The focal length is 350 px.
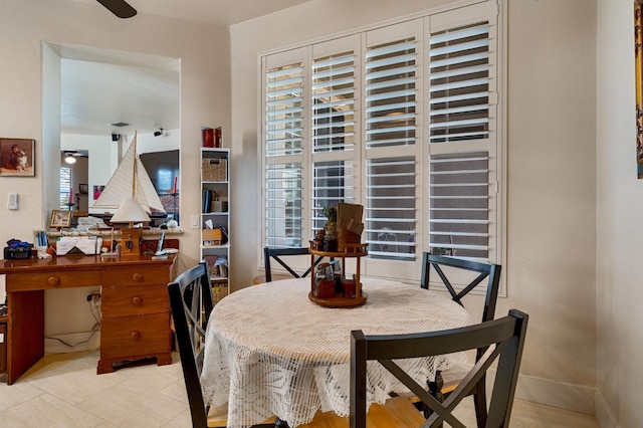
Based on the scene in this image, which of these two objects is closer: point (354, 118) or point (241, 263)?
point (354, 118)

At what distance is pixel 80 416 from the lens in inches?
80.7

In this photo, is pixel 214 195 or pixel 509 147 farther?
pixel 214 195

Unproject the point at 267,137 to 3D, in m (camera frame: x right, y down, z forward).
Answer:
(-0.49, -0.71, 3.17)

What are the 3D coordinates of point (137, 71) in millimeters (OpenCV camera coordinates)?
(-2277, -1756, 4270)

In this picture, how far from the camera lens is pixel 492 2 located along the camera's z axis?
2.27 m

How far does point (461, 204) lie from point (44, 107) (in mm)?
3388

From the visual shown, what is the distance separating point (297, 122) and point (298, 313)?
82.1 inches

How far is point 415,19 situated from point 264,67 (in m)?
1.38

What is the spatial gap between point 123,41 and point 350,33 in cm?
200

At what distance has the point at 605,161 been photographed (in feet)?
6.32

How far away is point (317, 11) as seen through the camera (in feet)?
9.59

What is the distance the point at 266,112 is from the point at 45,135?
72.3 inches

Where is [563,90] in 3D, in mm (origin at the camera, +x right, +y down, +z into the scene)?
(1476, -752, 2111)

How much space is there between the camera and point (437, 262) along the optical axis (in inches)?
78.3

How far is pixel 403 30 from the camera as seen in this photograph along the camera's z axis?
2.57 meters

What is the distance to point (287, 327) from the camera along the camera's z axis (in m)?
1.23

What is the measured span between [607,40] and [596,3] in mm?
338

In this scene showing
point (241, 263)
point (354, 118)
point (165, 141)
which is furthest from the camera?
point (165, 141)

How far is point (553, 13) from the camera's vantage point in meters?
2.13

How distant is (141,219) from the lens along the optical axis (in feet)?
9.02

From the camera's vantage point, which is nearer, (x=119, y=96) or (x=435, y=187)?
(x=435, y=187)

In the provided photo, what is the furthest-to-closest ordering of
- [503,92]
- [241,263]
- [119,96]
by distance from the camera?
1. [119,96]
2. [241,263]
3. [503,92]
